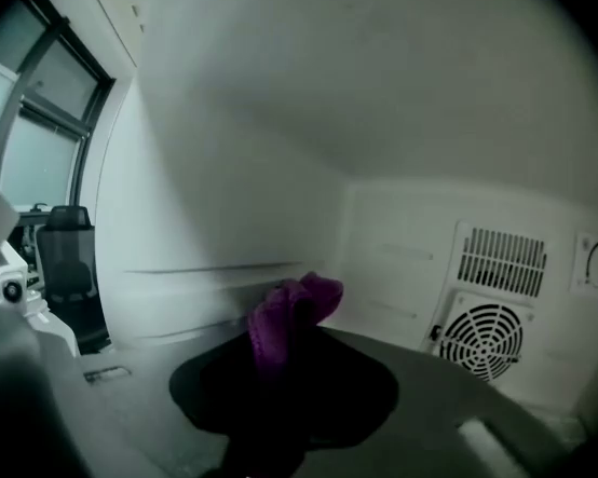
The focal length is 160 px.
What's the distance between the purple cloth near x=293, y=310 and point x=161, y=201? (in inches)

roughly 3.5 inches

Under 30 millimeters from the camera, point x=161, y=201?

no

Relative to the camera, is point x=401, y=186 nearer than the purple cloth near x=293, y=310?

no

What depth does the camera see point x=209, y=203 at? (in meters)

0.083 meters from the camera.

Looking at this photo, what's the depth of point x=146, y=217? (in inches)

Looks like 2.4 inches.

